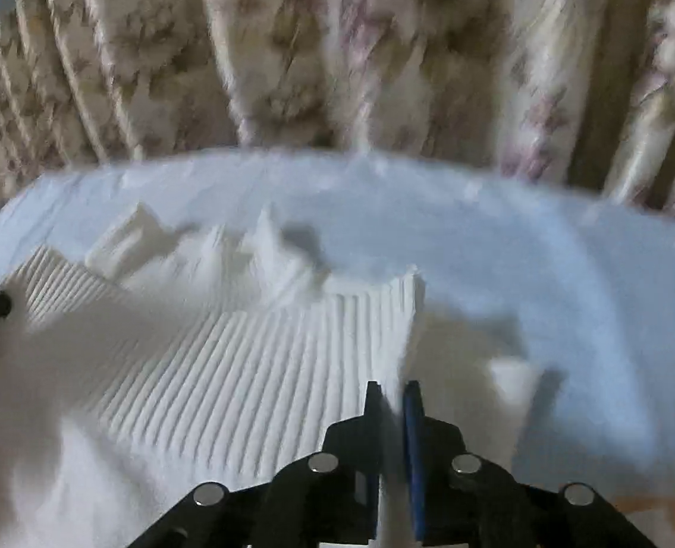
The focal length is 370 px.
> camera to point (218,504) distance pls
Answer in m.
0.063 metres
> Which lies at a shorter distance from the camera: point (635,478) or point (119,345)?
Point (635,478)
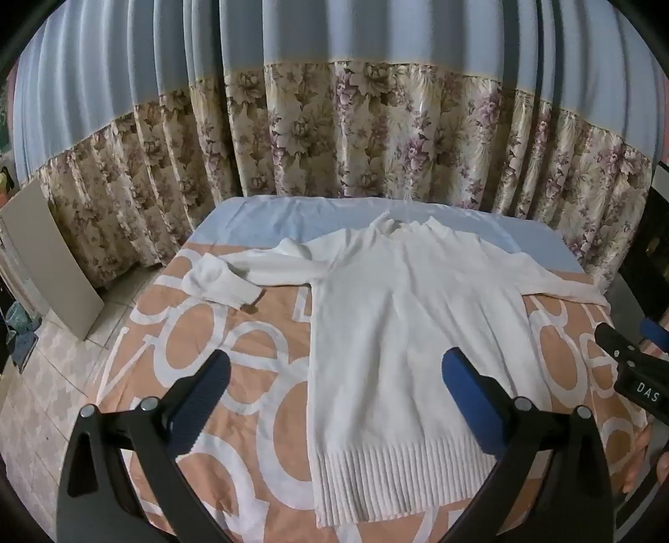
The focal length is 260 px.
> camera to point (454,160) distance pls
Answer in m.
0.757 metres
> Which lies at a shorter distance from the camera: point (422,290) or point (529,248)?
Point (422,290)
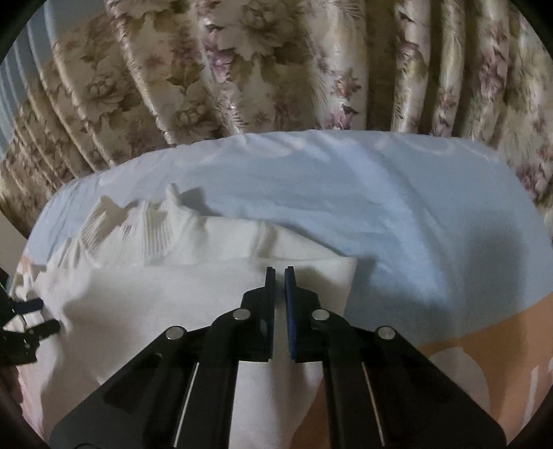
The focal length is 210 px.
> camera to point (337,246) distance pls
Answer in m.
0.147 metres
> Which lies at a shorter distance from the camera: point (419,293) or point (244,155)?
Point (419,293)
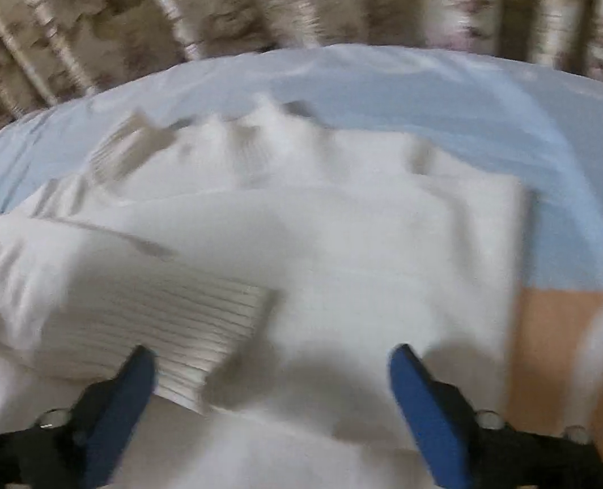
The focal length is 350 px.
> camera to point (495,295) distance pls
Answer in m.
0.144 metres
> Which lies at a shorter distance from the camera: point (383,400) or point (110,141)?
Point (383,400)
